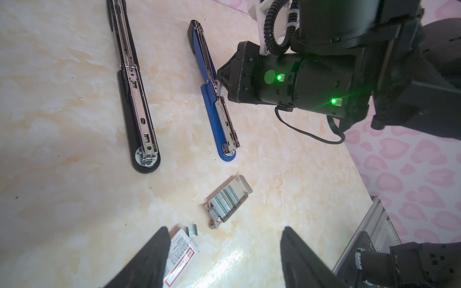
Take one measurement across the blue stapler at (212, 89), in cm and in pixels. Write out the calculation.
Physical span ≈ 28.4 cm
Edges: (195, 20), (231, 160)
Span in pixels = √((231 − 195)² + (160 − 20)²) = 145 px
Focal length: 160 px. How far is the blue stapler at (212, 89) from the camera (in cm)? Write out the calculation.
Distance = focal length × physical span / span in pixels = 160 × 28.4 / 145 = 31.3 cm
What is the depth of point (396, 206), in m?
0.576
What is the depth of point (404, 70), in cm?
11.6
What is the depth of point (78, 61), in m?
0.228
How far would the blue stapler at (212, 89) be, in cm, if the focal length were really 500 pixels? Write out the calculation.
Distance = focal length × physical span / span in pixels = 500 × 28.4 / 145 = 97.9 cm
